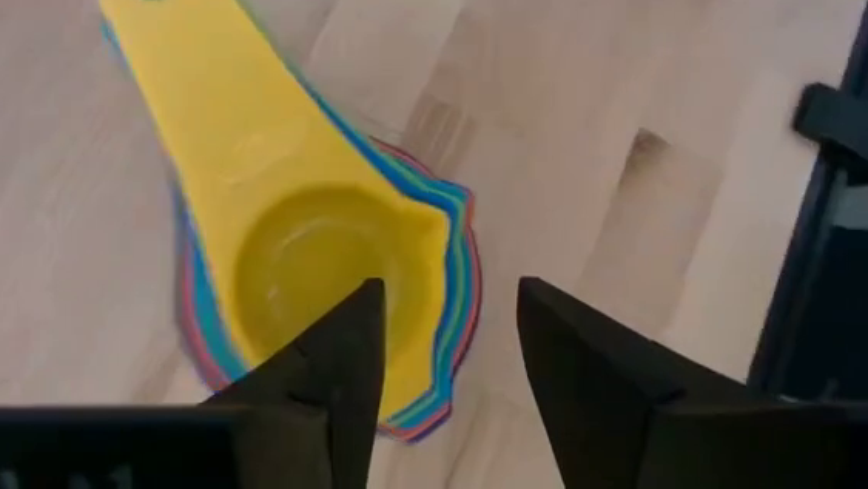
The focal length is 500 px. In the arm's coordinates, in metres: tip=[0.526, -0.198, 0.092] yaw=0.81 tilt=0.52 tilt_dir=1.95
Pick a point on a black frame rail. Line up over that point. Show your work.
Black frame rail: pixel (836, 212)
Going straight down, the gripper lands at: (427, 299)
Gap right in the image ≈ 0.227 m
Gap up in the image ≈ 0.037 m
Image right, in the arm's axes = (cos(yaw), sin(yaw)) = (cos(0.81), sin(0.81)) = (0.689, 0.724)
Image up, in the arm's axes = (-sin(yaw), cos(yaw)) = (-0.724, 0.689)
Move = gap right × image right + gap up × image up = 0.227 × (0.689, 0.724) + 0.037 × (-0.724, 0.689) = (0.130, 0.190) m
Goal = tip + move = (0.526, -0.198) + (0.130, 0.190) = (0.656, -0.008) m
Length of the move = √(0.130² + 0.190²) = 0.230 m
Lined up already (within 0.02 m)? 0.230 ≥ 0.02, so no
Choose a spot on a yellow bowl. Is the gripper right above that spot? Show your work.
Yellow bowl: pixel (304, 281)
Going straight down, the gripper lands at: (427, 299)
Gap right in the image ≈ -0.031 m
Gap up in the image ≈ 0.005 m
Image right, in the arm's axes = (cos(yaw), sin(yaw)) = (cos(0.81), sin(0.81)) = (0.689, 0.724)
Image up, in the arm's axes = (-sin(yaw), cos(yaw)) = (-0.724, 0.689)
Move = gap right × image right + gap up × image up = -0.031 × (0.689, 0.724) + 0.005 × (-0.724, 0.689) = (-0.025, -0.019) m
Goal = tip + move = (0.526, -0.198) + (-0.025, -0.019) = (0.501, -0.217) m
Length of the move = √((-0.025)² + (-0.019)²) = 0.031 m
Lined up (within 0.02 m)? 0.031 ≥ 0.02, so no
